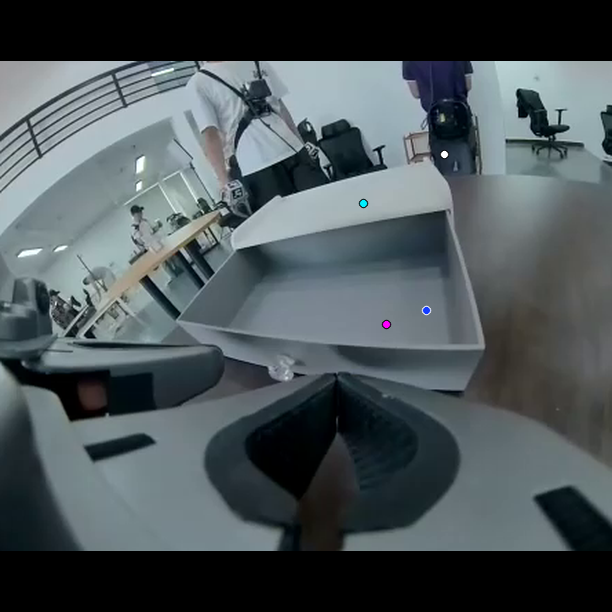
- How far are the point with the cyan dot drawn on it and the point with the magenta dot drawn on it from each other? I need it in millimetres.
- 117 millimetres
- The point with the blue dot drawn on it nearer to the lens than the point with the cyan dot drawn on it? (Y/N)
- Y
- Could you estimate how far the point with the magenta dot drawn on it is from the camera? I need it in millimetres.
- 159 millimetres
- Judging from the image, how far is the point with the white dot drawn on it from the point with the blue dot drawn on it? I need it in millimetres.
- 1542 millimetres
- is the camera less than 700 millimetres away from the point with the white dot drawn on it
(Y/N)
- N
